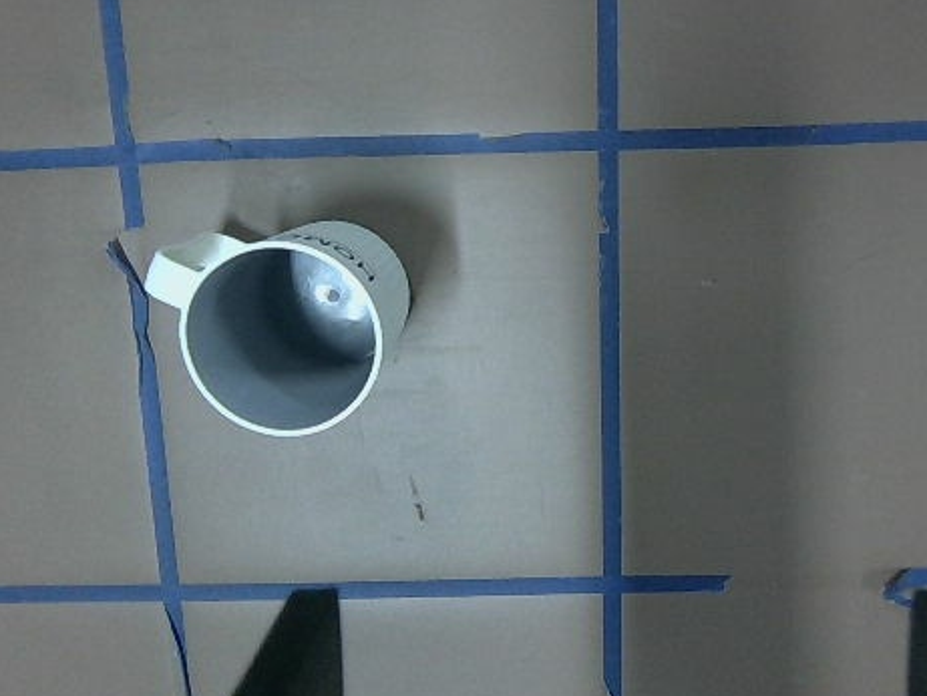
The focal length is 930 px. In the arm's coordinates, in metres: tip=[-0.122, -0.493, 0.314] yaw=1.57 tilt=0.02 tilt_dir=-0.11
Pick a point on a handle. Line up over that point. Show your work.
Handle: at (181, 264)
Spot straight below the gripper: (576, 304)
Offset right in the picture ≈ -0.175 m
Offset up in the picture ≈ 0.034 m
Picture right, in the arm's axes = (cos(yaw), sin(yaw)) = (cos(1.57), sin(1.57)) = (0.001, 1.000)
Picture up, in the arm's axes = (-sin(yaw), cos(yaw)) = (-1.000, 0.001)
Move = offset right × picture right + offset up × picture up = -0.175 × (0.001, 1.000) + 0.034 × (-1.000, 0.001) = (-0.034, -0.175) m
Target = tip + move = (-0.122, -0.493) + (-0.034, -0.175) = (-0.156, -0.668) m
Distance to move = √((-0.034)² + (-0.175)²) = 0.178 m
Already lined up (within 0.02 m)? 0.178 ≥ 0.02, so no
